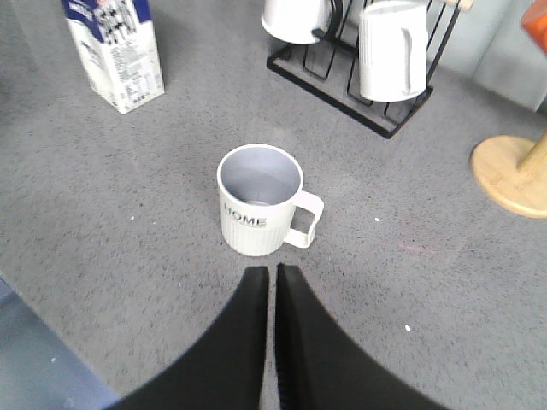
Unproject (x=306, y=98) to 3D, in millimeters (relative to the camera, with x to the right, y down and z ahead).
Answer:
(52, -140, 610)

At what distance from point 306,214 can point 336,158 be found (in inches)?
4.02

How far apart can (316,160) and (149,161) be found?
0.692 ft

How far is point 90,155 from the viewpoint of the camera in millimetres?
508

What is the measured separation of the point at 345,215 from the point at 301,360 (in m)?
0.438

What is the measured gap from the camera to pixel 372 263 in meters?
0.465

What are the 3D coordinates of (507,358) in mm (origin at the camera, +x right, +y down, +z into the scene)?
(233, 161, 418)

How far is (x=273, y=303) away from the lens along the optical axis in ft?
1.366

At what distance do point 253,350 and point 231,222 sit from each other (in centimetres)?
34.1

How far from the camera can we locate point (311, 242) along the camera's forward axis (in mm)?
472

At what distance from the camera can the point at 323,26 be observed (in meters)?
0.567

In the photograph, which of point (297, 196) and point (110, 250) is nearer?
point (297, 196)

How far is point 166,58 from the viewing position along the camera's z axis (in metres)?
0.620

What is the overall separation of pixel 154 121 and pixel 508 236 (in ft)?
1.517

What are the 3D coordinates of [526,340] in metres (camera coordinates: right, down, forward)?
(0.259, 0.148, 0.431)

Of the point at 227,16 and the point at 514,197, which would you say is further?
the point at 227,16

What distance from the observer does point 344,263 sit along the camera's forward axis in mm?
461

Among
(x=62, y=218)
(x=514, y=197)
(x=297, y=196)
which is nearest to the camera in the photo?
(x=297, y=196)

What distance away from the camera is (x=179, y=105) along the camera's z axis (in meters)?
0.573

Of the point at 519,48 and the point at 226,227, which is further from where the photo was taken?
the point at 519,48

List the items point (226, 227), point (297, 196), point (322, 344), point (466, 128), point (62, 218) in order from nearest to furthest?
point (322, 344) → point (297, 196) → point (226, 227) → point (62, 218) → point (466, 128)

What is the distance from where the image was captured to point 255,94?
603 mm

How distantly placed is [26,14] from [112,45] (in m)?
0.245
